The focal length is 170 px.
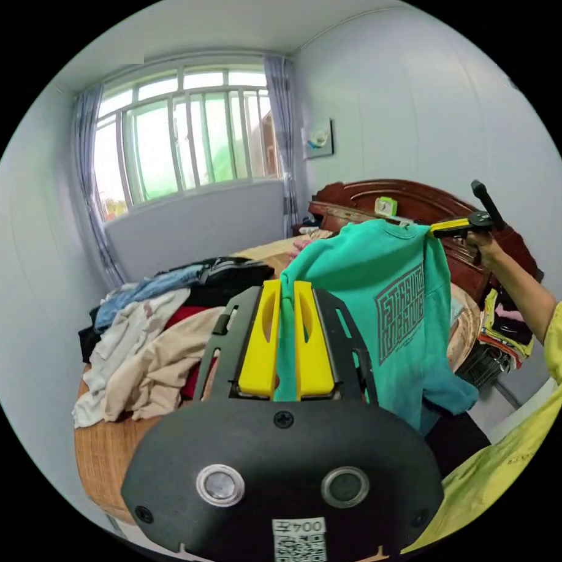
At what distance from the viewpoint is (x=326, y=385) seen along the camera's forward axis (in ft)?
0.201

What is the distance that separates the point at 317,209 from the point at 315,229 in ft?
0.903

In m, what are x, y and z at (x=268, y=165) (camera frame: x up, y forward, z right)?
(1.699, 2.225, -0.194)

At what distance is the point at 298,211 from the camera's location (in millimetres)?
2467

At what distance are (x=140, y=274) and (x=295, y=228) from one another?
225.0cm

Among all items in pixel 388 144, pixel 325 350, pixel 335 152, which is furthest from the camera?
pixel 335 152

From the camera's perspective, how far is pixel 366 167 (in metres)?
1.361

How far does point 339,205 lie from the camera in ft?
5.783

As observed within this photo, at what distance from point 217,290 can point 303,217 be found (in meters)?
2.009

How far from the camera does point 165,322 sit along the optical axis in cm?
62.7

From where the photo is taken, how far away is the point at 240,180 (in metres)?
2.090

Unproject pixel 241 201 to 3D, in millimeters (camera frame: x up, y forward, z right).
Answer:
(1061, 2133, -523)

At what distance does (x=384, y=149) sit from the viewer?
1109 mm

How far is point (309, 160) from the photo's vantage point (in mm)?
2033

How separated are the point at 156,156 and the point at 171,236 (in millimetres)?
1114

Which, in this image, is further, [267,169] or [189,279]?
[267,169]

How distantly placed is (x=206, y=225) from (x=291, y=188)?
1287 mm

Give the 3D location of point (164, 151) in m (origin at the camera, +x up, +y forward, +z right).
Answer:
(1.651, 1.528, -1.485)

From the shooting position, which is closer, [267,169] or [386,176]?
[386,176]

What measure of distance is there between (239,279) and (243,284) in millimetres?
37

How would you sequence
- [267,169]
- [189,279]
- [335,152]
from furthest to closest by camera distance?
[267,169] > [335,152] > [189,279]

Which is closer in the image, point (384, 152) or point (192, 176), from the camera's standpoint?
point (384, 152)

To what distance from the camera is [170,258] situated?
202.2 cm
